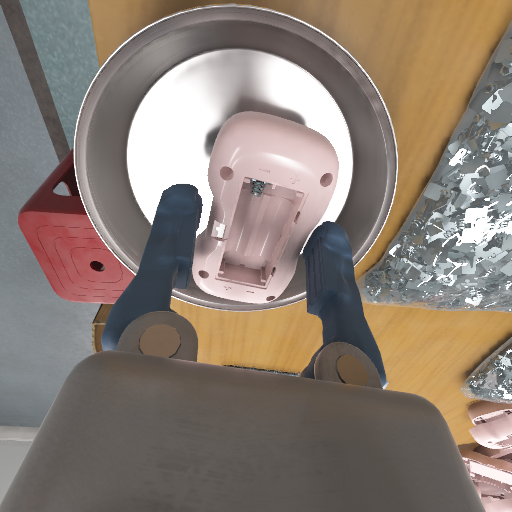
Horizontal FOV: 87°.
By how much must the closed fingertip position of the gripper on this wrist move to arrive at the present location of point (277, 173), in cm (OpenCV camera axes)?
(0.7, -1.5, -2.7)

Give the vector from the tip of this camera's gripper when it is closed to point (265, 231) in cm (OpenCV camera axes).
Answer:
(0.4, 0.3, 0.3)

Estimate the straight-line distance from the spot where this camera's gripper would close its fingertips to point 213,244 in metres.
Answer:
0.022

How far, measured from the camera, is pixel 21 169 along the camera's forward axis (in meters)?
0.919

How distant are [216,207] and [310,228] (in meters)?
0.039

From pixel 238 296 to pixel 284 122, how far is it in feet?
0.263

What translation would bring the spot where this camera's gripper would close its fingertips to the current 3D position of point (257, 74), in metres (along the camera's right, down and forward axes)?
(0.000, -0.069, 0.000)

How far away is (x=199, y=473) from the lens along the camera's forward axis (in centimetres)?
3.7

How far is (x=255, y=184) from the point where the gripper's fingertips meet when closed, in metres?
0.021

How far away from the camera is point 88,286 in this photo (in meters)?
0.639

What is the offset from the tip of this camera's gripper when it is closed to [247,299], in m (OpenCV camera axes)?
(-0.005, 0.036, 0.013)

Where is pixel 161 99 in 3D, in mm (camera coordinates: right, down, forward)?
(-45, -75, 128)

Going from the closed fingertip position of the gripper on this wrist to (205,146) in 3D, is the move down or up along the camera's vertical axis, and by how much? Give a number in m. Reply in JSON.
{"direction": "up", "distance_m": 0.044}

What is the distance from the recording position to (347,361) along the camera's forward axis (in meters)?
0.073

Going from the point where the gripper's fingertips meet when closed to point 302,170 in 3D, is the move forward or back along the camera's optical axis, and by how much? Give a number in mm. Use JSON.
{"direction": "back", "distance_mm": 27}

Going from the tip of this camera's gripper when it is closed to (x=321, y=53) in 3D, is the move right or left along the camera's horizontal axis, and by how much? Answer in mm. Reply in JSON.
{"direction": "right", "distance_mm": 24}

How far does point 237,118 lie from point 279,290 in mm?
78

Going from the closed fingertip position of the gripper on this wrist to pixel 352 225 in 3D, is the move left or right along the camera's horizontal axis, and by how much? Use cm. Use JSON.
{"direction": "right", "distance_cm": 5.6}

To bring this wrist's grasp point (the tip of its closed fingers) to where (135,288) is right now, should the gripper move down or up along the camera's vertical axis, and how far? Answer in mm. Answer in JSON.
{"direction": "down", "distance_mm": 23}

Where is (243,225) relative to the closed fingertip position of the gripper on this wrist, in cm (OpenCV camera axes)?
(-0.6, 0.0, 0.1)
